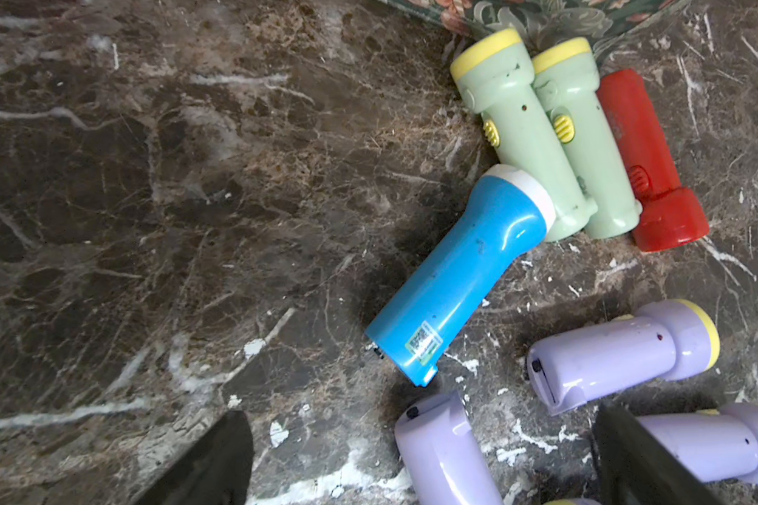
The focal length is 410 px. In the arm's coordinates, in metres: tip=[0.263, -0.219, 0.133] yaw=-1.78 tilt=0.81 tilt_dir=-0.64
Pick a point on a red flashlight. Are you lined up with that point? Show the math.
Red flashlight: pixel (672, 223)
Where the gripper would land if lowered vertically: (323, 368)
Error right in the picture ≈ 0.217 m
Error up in the picture ≈ 0.079 m
Picture right, in the arm's axes = (cos(yaw), sin(yaw)) = (cos(-1.78), sin(-1.78)) = (-0.208, -0.978)
Picture up, in the arm's axes = (-sin(yaw), cos(yaw)) = (0.978, -0.208)
Move = error right × picture right + error up × picture up = 0.217 × (-0.208, -0.978) + 0.079 × (0.978, -0.208) = (0.032, -0.229) m
Target = tip + move = (0.263, -0.219) + (0.032, -0.229) = (0.295, -0.448) m
Length of the move = √(0.032² + (-0.229)²) = 0.231 m
Lined up (within 0.02 m)? 0.231 ≥ 0.02, so no
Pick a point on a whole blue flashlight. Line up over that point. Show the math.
Whole blue flashlight: pixel (509, 213)
Where the gripper would land if lowered vertically: (323, 368)
Error right in the picture ≈ 0.085 m
Error up in the picture ≈ 0.073 m
Picture right, in the arm's axes = (cos(yaw), sin(yaw)) = (cos(-1.78), sin(-1.78)) = (-0.208, -0.978)
Picture up, in the arm's axes = (-sin(yaw), cos(yaw)) = (0.978, -0.208)
Move = error right × picture right + error up × picture up = 0.085 × (-0.208, -0.978) + 0.073 × (0.978, -0.208) = (0.054, -0.098) m
Target = tip + move = (0.263, -0.219) + (0.054, -0.098) = (0.317, -0.317) m
Length of the move = √(0.054² + (-0.098)²) = 0.112 m
Lined up to begin with (within 0.02 m)? 0.112 ≥ 0.02, so no
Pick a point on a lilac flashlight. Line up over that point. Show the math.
Lilac flashlight: pixel (587, 362)
Where the gripper would land if lowered vertically: (323, 368)
Error right in the picture ≈ 0.138 m
Error up in the picture ≈ 0.000 m
Picture right, in the arm's axes = (cos(yaw), sin(yaw)) = (cos(-1.78), sin(-1.78)) = (-0.208, -0.978)
Picture up, in the arm's axes = (-sin(yaw), cos(yaw)) = (0.978, -0.208)
Move = error right × picture right + error up × picture up = 0.138 × (-0.208, -0.978) + 0.000 × (0.978, -0.208) = (-0.029, -0.135) m
Target = tip + move = (0.263, -0.219) + (-0.029, -0.135) = (0.234, -0.354) m
Length of the move = √((-0.029)² + (-0.135)²) = 0.138 m
Lined up to begin with (within 0.02 m)? 0.138 ≥ 0.02, so no
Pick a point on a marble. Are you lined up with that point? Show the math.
Marble: pixel (166, 150)
Where the gripper would land if lowered vertically: (323, 368)
Error right in the picture ≈ -0.081 m
Error up in the picture ≈ 0.096 m
Picture right, in the arm's axes = (cos(yaw), sin(yaw)) = (cos(-1.78), sin(-1.78)) = (-0.208, -0.978)
Picture up, in the arm's axes = (-sin(yaw), cos(yaw)) = (0.978, -0.208)
Move = error right × picture right + error up × picture up = -0.081 × (-0.208, -0.978) + 0.096 × (0.978, -0.208) = (0.111, 0.059) m
Target = tip + move = (0.263, -0.219) + (0.111, 0.059) = (0.374, -0.160) m
Length of the move = √(0.111² + 0.059²) = 0.126 m
Lined up (within 0.02 m)? 0.126 ≥ 0.02, so no
